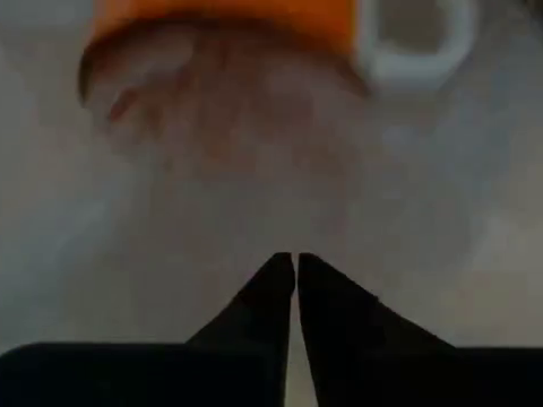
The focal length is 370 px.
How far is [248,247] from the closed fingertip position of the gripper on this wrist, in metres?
0.05

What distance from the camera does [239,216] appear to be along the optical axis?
0.16 meters

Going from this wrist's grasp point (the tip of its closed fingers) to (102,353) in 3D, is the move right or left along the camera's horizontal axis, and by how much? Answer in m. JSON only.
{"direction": "left", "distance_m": 0.022}

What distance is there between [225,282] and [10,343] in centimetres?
8.2

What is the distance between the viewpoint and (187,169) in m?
0.16

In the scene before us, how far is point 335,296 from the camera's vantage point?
7.5cm

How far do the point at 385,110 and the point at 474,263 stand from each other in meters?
0.08

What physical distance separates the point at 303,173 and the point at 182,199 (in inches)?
2.17

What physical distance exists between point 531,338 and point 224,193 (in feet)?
0.50

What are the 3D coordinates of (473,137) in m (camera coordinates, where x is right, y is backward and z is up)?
(0.101, -0.187, 0.033)

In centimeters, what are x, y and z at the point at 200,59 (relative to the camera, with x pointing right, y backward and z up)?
(-3.2, -16.5, 6.5)

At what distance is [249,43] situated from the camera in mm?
169

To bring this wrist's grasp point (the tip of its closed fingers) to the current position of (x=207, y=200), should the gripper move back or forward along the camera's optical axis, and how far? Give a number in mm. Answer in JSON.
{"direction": "forward", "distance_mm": 46}

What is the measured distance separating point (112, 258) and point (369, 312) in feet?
0.36

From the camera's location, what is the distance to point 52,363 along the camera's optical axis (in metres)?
0.03

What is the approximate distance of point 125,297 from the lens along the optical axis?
0.14 meters

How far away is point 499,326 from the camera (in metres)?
0.17

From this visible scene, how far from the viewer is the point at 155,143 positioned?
0.16 metres

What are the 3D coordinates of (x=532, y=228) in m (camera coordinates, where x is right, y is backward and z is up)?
(0.127, -0.182, -0.012)

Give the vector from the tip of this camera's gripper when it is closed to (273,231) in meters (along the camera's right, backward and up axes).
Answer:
(-0.006, -0.049, 0.007)

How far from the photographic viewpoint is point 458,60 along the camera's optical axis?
0.20m

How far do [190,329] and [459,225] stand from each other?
0.425 feet
